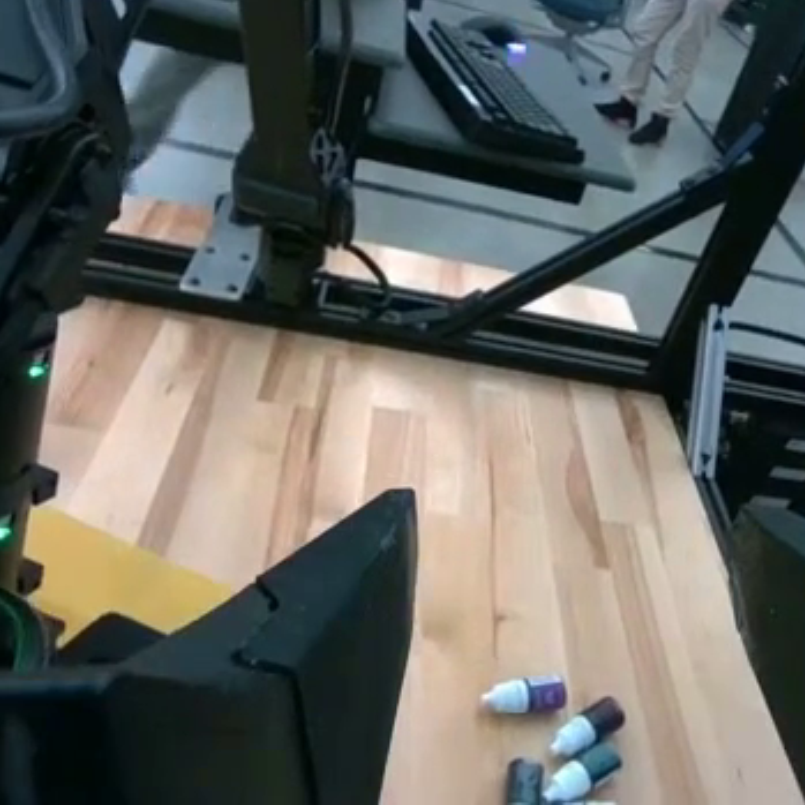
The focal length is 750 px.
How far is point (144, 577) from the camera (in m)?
0.370
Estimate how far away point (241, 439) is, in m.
0.531
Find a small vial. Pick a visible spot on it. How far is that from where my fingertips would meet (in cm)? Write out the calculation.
Where the fingertips would meet: pixel (583, 527), depth ≈ 11.0 cm
Small vial: pixel (596, 723), depth ≈ 41.7 cm
Forward = object depth − fingertip depth = 41.7 − 11.0 = 30.7 cm
Right of the fingertips ≈ 3.6 cm
Down from the fingertips ≈ 16.3 cm
Straight-line distance = √(forward² + right² + down²) = √(30.7² + 3.6² + 16.3²) = 34.9 cm
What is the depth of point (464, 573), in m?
0.493
